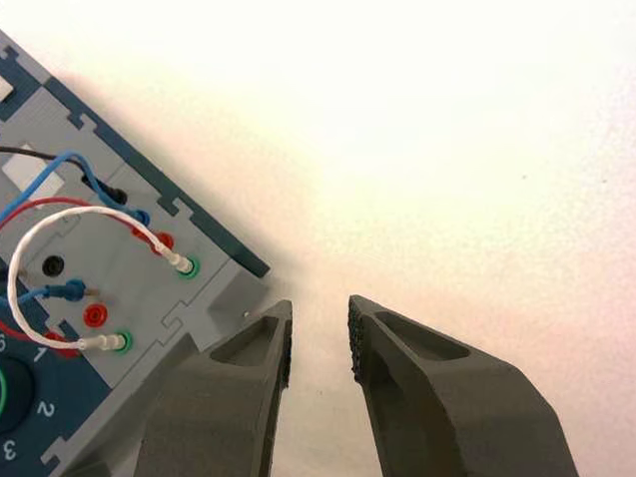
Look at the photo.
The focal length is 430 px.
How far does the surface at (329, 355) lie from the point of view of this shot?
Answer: 29.9cm
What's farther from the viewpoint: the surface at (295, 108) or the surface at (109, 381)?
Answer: the surface at (295, 108)
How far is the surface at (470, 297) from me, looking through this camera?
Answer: 29.8cm
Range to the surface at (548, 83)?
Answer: 33.3cm
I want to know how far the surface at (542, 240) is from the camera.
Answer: 30.2cm
